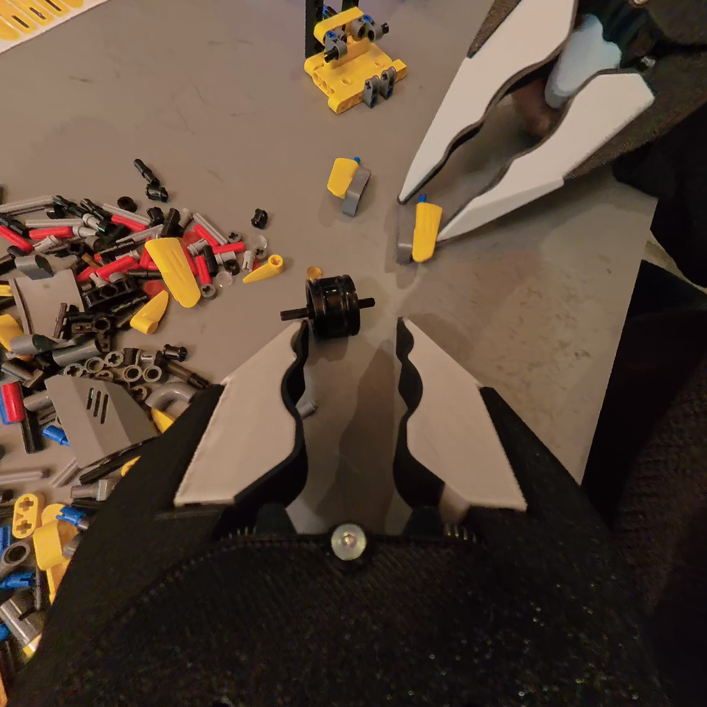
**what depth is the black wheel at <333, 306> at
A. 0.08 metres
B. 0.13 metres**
B

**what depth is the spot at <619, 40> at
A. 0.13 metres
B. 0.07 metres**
A

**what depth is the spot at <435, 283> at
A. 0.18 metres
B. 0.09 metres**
A

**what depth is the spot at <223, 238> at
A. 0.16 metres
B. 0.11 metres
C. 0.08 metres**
A

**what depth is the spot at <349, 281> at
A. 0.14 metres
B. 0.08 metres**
A

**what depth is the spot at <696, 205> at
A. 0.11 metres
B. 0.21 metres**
B

